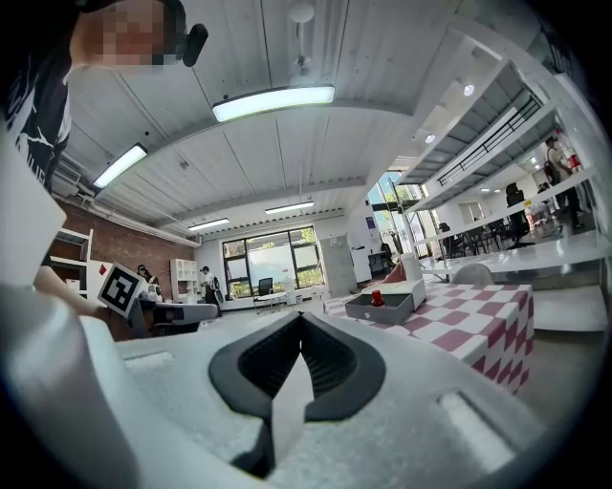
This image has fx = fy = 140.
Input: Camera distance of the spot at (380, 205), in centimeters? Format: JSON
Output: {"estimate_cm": 554.1}
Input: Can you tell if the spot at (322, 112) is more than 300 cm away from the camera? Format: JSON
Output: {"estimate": false}
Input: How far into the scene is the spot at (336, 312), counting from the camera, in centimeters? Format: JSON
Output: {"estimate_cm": 62.8}
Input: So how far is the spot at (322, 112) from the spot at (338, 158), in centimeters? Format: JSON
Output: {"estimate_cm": 121.7}
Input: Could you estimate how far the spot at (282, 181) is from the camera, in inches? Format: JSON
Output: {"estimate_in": 116.6}
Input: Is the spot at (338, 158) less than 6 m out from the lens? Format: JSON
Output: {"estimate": true}
